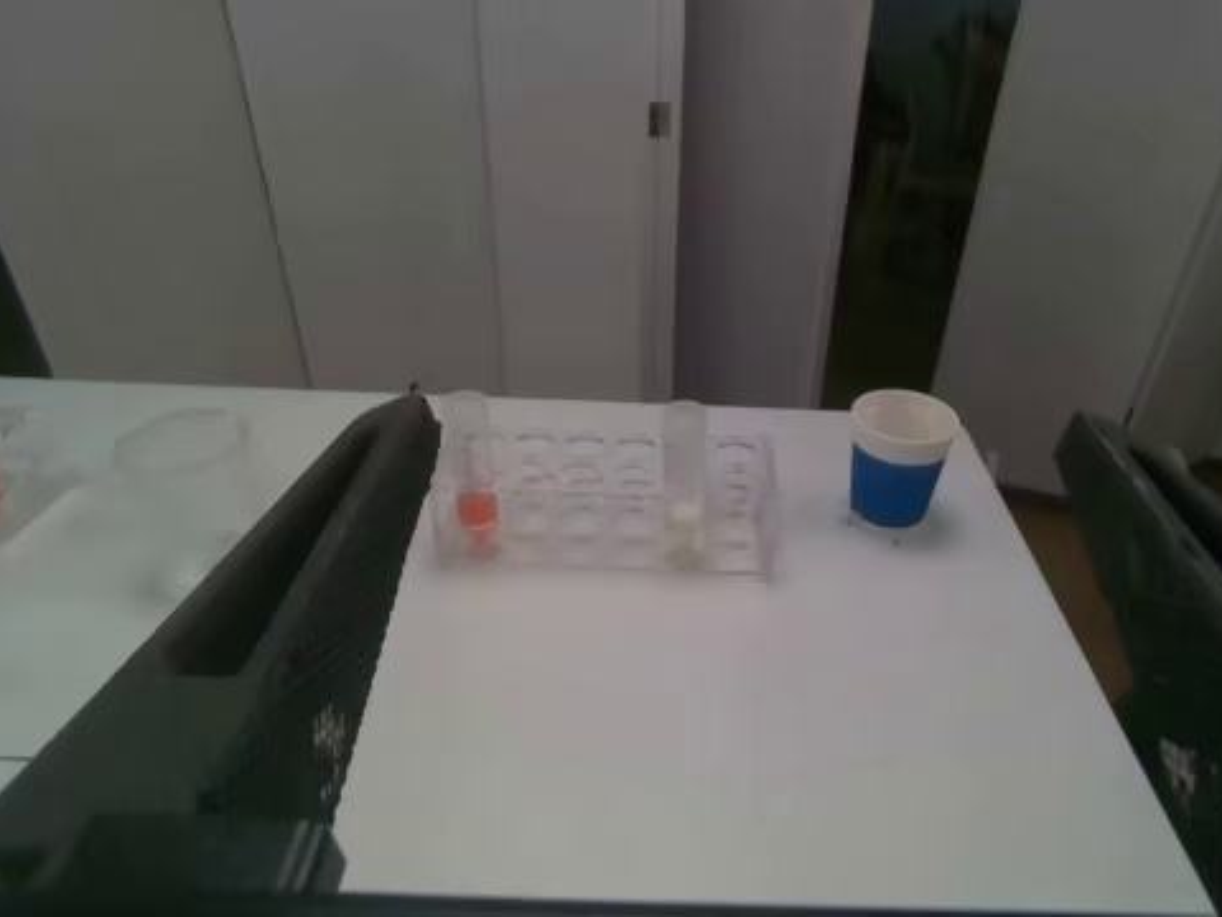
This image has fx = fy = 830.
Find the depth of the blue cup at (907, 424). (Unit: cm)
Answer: 60.9
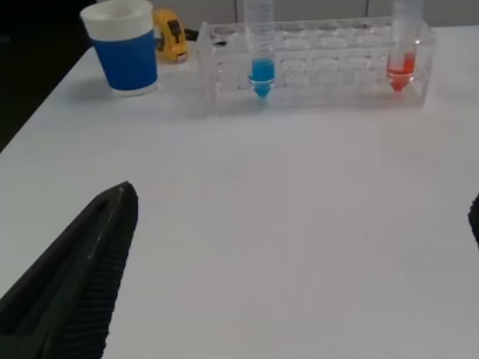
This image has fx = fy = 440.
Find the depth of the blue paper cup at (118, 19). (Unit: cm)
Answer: 45.2
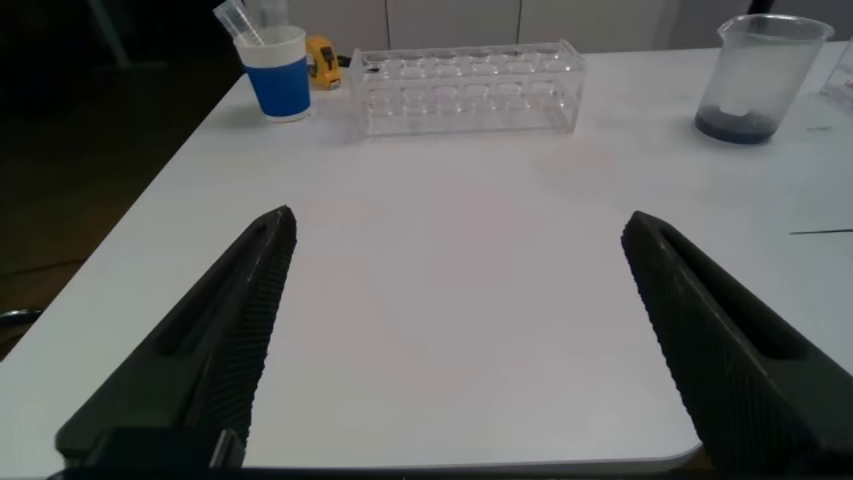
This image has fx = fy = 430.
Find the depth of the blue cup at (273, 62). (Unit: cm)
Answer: 46.3
